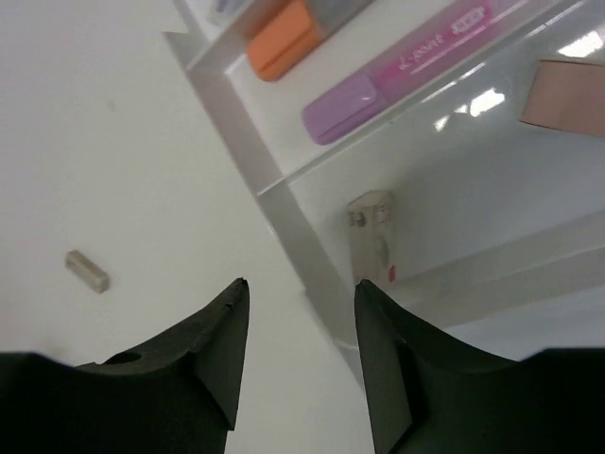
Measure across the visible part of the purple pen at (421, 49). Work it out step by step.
Actual span ≈ 2.3 cm
Edge pixels: (411, 33), (438, 75)
Span in pixels = √((438 − 411)² + (75 − 33)²) = 50 px
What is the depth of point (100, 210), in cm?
34.6
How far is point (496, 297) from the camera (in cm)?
18.9
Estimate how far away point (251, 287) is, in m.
0.285
